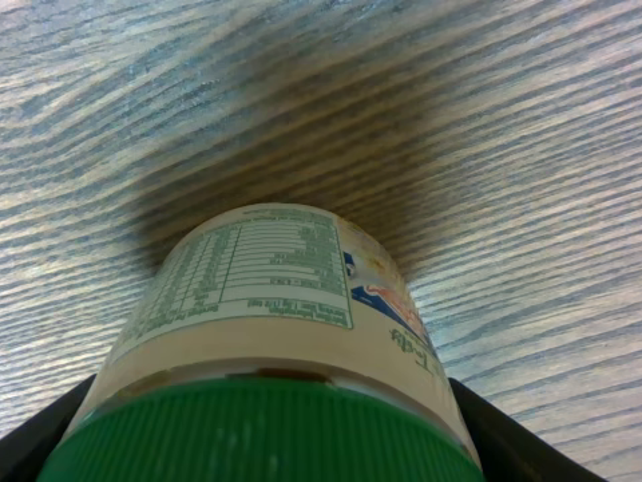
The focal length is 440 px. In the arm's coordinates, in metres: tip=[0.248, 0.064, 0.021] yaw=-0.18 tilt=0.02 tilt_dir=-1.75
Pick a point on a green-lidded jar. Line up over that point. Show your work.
Green-lidded jar: pixel (272, 380)
Going straight down, the gripper lands at: (284, 316)
Gap right in the picture ~ -0.002 m
Gap up in the picture ~ 0.032 m (measured in the arm's xy plane; from this camera angle, the point appears below the landing spot)
Picture right, in the arm's axes = (cos(yaw), sin(yaw)) = (cos(-0.18), sin(-0.18)) = (0.984, -0.179)
Picture up, in the arm's axes = (-sin(yaw), cos(yaw)) = (0.179, 0.984)
Move = gap right * picture right + gap up * picture up = -0.002 * (0.984, -0.179) + 0.032 * (0.179, 0.984) = (0.004, 0.032) m
Target = tip + move = (0.248, 0.064) + (0.004, 0.032) = (0.252, 0.096) m
Distance to move = sqrt(0.004**2 + 0.032**2) = 0.032 m
Lined up before moving (within 0.02 m)? 0.032 >= 0.02, so no
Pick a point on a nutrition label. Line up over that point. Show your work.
Nutrition label: pixel (257, 268)
Going straight down, the gripper lands at: (284, 316)
Gap right in the picture ~ -0.005 m
Gap up in the picture ~ 0.035 m
Picture right, in the arm's axes = (cos(yaw), sin(yaw)) = (cos(-0.18), sin(-0.18)) = (0.984, -0.179)
Picture up, in the arm's axes = (-sin(yaw), cos(yaw)) = (0.179, 0.984)
Move = gap right * picture right + gap up * picture up = -0.005 * (0.984, -0.179) + 0.035 * (0.179, 0.984) = (0.001, 0.035) m
Target = tip + move = (0.248, 0.064) + (0.001, 0.035) = (0.249, 0.099) m
Distance to move = sqrt(0.001**2 + 0.035**2) = 0.035 m
Lined up before moving (within 0.02 m)? 0.035 >= 0.02, so no
